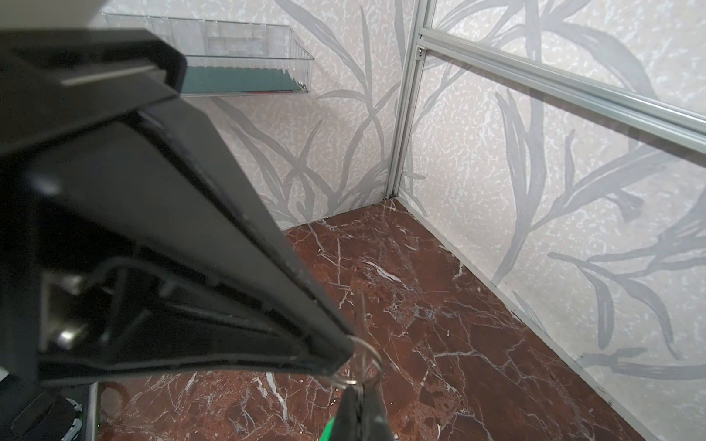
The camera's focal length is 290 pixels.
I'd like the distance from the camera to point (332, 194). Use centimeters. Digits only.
84.1
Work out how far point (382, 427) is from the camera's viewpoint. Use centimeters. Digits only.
7.2
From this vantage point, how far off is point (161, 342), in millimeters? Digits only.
82
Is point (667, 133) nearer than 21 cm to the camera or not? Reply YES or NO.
NO
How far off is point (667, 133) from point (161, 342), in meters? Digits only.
0.536
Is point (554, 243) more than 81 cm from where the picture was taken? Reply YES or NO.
NO
